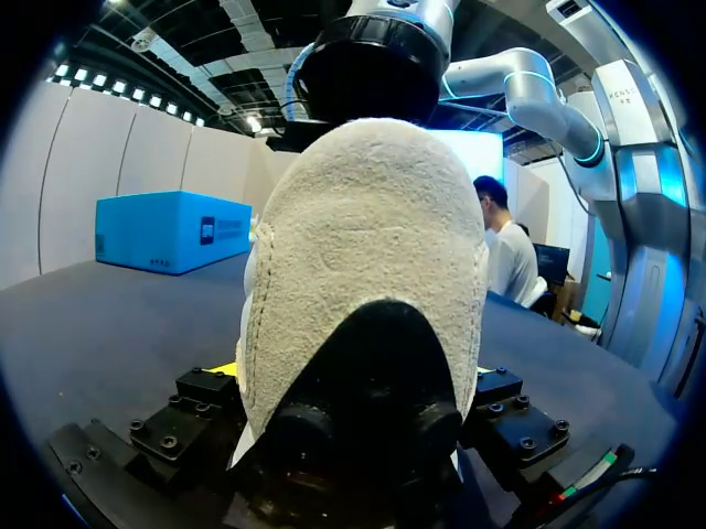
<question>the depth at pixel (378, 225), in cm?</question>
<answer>5.6 cm</answer>
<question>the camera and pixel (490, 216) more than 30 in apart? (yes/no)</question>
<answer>yes</answer>
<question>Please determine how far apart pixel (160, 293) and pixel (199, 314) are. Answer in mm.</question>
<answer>96 mm</answer>
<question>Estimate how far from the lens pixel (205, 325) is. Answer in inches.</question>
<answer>7.2 in</answer>
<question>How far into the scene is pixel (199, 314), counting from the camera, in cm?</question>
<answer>20.2 cm</answer>
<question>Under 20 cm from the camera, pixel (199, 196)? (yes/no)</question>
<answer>no</answer>
